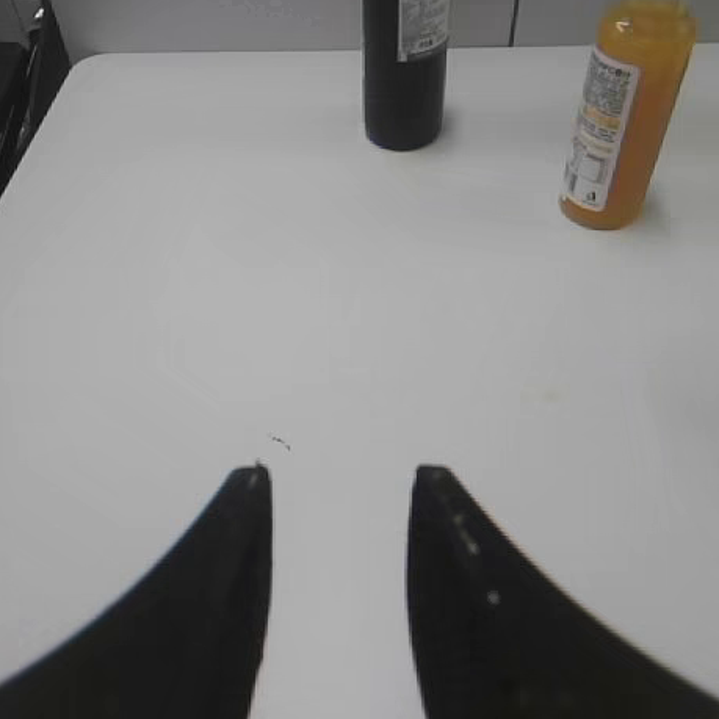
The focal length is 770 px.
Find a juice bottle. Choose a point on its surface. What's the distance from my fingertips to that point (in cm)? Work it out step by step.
Where the fingertips would meet: at (337, 526), depth ≈ 12.0 cm
Juice bottle: at (625, 116), depth ≈ 44.0 cm
Ahead = object depth - fingertip depth = 44.0 - 12.0 = 32.0 cm
Right of the fingertips ≈ 16.9 cm
Down from the fingertips ≈ -14.7 cm
Straight-line distance = √(ahead² + right² + down²) = √(32.0² + 16.9² + (-14.7)²) = 39.1 cm
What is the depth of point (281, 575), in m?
0.360
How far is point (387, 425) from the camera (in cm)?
41.4
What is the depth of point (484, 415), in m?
0.414
